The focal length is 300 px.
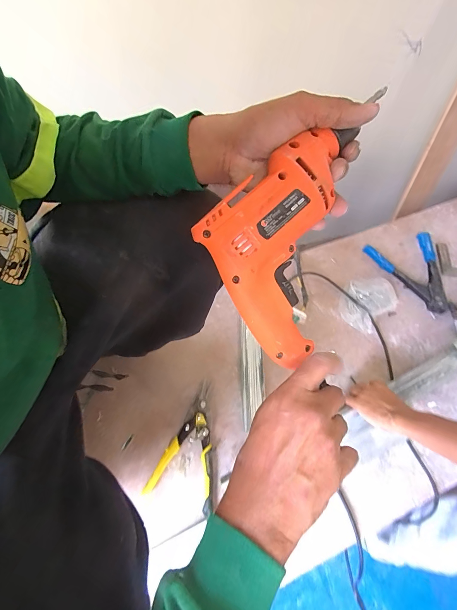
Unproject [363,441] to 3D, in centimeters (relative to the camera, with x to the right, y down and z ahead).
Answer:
(26.2, 26.5, 57.7)

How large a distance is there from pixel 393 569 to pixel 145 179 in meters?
1.470

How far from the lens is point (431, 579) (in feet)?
3.358

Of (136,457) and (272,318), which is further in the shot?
(136,457)

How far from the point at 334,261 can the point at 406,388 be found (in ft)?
1.168

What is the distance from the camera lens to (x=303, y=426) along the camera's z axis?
23.7 centimetres

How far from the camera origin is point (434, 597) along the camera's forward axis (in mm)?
1002

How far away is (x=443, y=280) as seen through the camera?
783 mm

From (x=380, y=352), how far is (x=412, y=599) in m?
0.978

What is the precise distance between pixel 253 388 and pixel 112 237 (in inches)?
17.70

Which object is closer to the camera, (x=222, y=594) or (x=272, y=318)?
(x=222, y=594)

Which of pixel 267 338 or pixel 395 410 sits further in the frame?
pixel 395 410

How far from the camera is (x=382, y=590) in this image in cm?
103.1

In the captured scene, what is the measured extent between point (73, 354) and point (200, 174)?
0.796 ft

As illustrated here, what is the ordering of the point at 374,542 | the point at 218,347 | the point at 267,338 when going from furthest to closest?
the point at 374,542 → the point at 218,347 → the point at 267,338

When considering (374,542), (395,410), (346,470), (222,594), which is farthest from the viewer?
(374,542)

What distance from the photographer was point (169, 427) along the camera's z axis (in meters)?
0.614

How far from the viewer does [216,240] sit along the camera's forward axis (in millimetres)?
271

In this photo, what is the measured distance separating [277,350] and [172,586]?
196mm

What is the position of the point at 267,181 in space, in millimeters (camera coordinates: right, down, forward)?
(35, -112, 271)

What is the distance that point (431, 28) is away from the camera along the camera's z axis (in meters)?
0.767

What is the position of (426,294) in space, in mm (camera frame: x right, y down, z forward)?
(489, -26, 730)

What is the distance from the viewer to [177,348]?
0.700 m
